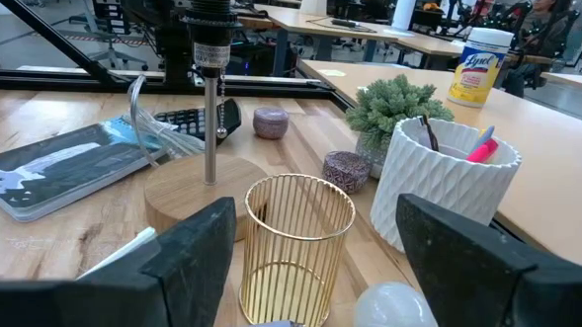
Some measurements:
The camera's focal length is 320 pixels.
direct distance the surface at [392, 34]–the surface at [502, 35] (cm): 166
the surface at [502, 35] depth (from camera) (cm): 84
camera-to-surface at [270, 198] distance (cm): 26
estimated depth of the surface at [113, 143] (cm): 44
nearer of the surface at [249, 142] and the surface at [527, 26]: surface at [249, 142]
